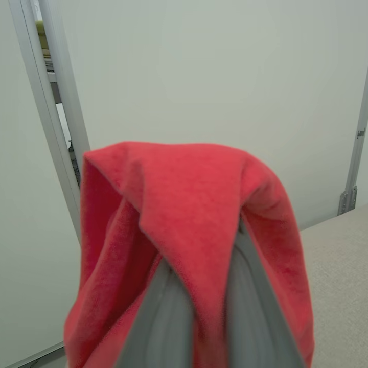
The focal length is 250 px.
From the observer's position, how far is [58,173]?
0.576 m

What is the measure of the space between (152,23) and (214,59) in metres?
0.170

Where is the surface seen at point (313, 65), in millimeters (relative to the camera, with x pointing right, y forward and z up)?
(427, 772, 395)

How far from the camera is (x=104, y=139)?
587mm

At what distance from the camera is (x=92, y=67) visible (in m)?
0.525

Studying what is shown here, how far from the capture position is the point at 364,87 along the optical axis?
0.933m

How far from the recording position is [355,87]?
91.0 centimetres

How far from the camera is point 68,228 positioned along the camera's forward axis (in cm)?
62.7

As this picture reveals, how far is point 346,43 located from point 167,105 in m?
0.709

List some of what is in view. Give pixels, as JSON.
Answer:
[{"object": "bright red hanging garment", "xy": [194, 205]}]

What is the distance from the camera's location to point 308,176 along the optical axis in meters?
0.976

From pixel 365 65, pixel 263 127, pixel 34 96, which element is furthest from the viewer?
pixel 365 65

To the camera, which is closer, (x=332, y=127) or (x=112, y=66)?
(x=112, y=66)

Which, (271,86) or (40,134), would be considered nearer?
(40,134)

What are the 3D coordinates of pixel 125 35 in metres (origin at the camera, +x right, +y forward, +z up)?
(-0.121, 0.527, 0.309)

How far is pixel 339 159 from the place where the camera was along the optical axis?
103.4 cm

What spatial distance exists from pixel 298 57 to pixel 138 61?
1.657 feet

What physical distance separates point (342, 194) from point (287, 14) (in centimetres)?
88.2
